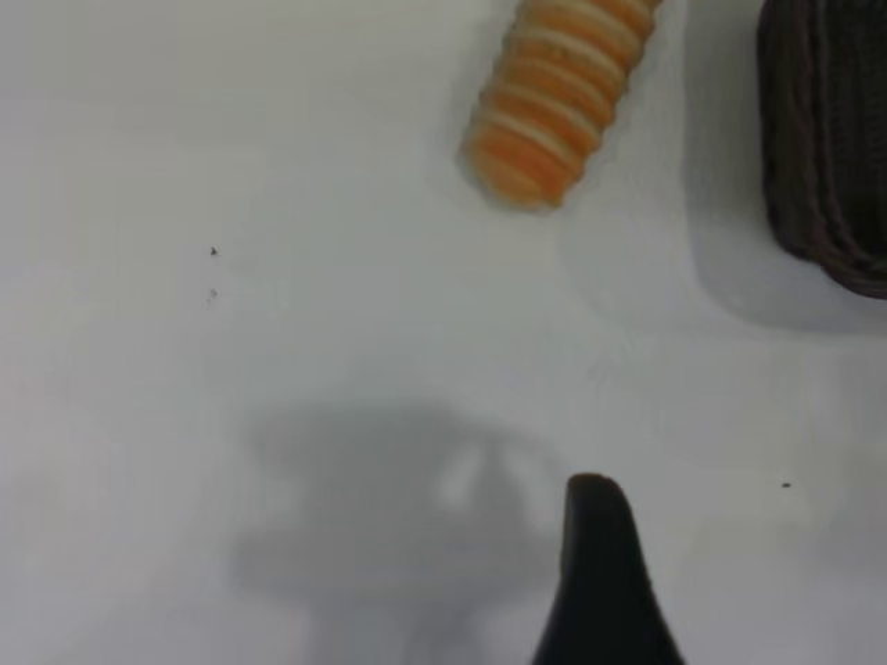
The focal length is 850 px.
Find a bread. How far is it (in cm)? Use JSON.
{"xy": [546, 110], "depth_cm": 38.7}
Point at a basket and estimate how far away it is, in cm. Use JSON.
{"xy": [821, 47], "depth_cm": 34.3}
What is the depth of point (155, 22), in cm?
42.3
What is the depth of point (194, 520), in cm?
39.7
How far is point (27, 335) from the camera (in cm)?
40.2
